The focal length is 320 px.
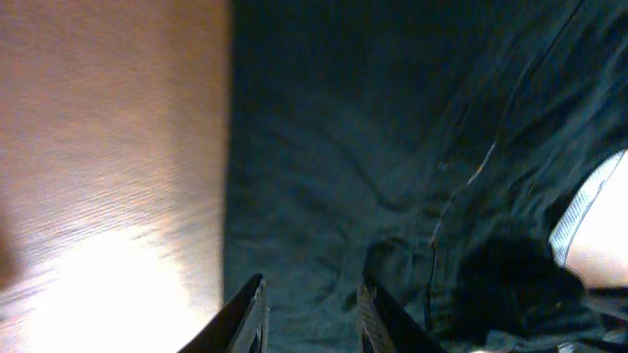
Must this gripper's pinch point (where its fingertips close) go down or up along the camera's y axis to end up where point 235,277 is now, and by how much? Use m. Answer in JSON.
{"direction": "down", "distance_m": 0.037}

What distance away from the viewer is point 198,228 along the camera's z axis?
0.655 feet

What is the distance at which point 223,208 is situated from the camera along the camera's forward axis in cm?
19.8

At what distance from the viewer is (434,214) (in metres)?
0.222

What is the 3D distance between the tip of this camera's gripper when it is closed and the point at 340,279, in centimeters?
14.4

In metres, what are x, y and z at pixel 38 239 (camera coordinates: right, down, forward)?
(-0.153, 0.035, 0.175)

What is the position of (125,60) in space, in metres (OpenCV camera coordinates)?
(-0.089, -0.055, 0.148)

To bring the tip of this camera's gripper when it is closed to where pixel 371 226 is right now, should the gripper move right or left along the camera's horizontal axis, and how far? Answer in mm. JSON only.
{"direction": "right", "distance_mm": 39}

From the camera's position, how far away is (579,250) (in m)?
0.338

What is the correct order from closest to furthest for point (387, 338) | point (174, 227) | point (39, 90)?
1. point (387, 338)
2. point (39, 90)
3. point (174, 227)

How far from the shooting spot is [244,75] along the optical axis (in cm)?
16.4

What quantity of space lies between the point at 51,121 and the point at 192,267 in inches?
4.54

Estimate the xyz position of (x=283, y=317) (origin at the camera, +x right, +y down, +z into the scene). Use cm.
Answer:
(-2.4, 10.5, 23.7)

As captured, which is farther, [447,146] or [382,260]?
[382,260]

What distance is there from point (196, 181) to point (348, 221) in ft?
0.321

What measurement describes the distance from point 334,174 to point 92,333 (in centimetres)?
19.7

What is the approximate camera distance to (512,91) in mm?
194

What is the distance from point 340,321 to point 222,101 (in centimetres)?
18.9

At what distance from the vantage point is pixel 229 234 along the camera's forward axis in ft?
0.683

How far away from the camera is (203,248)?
8.18 inches

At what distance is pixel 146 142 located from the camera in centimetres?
16.7

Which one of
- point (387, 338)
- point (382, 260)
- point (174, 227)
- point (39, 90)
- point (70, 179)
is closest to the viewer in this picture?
point (387, 338)

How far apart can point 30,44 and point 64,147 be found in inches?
1.87

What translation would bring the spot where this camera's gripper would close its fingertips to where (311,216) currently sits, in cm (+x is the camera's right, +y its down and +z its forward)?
(-0.1, -0.9, 10.8)

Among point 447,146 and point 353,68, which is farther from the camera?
point 447,146

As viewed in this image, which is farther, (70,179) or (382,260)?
(382,260)

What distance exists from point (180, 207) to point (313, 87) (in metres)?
0.105
